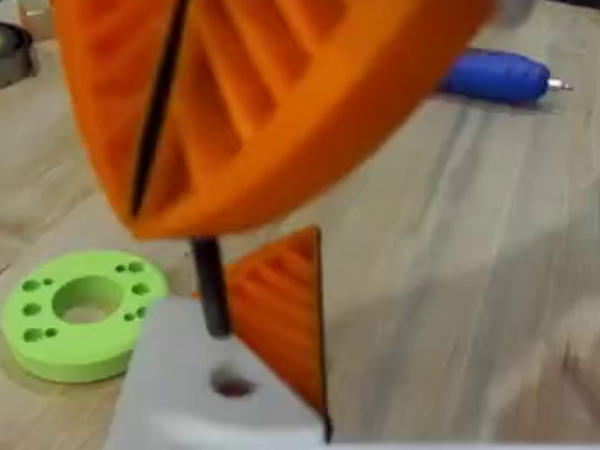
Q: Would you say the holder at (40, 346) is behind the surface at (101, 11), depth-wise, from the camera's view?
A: yep
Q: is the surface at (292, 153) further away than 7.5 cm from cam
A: yep
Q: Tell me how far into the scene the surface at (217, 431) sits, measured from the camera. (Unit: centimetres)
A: 11.9 cm
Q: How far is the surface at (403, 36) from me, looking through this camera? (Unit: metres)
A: 0.093 m
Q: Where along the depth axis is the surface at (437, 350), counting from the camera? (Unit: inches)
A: 14.7 in
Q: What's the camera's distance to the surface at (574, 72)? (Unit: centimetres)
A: 69.3 cm
